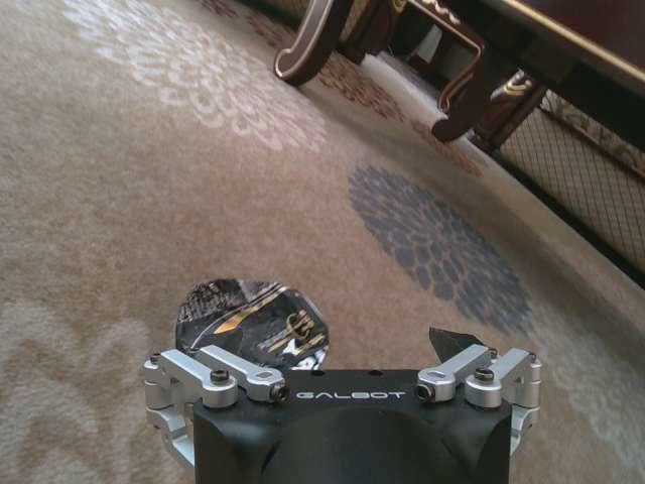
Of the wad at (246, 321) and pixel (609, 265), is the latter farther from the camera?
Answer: yes
